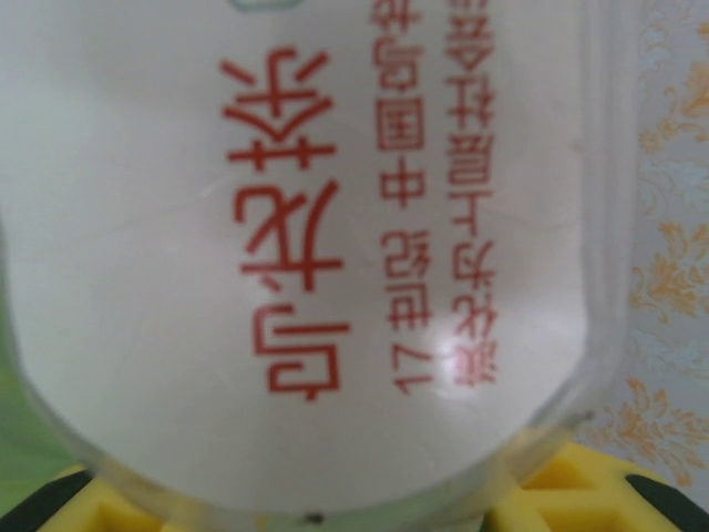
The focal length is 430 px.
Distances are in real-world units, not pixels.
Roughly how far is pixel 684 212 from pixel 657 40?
8.7 centimetres

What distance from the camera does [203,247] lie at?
5.6 cm

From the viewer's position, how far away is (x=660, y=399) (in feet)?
0.75

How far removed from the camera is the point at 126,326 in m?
0.06

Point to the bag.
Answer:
(13, 443)

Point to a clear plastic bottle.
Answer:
[332, 244]

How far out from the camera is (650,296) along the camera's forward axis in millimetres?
231

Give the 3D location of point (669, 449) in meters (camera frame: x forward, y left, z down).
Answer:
(0.226, -0.163, 0.098)

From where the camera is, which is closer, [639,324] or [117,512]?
[117,512]

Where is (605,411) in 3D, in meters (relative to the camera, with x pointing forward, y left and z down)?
(0.257, -0.148, 0.090)

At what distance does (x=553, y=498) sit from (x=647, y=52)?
0.25 m

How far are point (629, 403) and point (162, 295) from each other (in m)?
0.27

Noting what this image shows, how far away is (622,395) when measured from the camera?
0.811 feet

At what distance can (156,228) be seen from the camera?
0.06 metres

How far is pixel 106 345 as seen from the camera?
0.06m

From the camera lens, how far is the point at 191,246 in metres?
0.06

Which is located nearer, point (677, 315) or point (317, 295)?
point (317, 295)

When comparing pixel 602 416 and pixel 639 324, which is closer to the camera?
pixel 639 324

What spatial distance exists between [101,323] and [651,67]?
268 mm
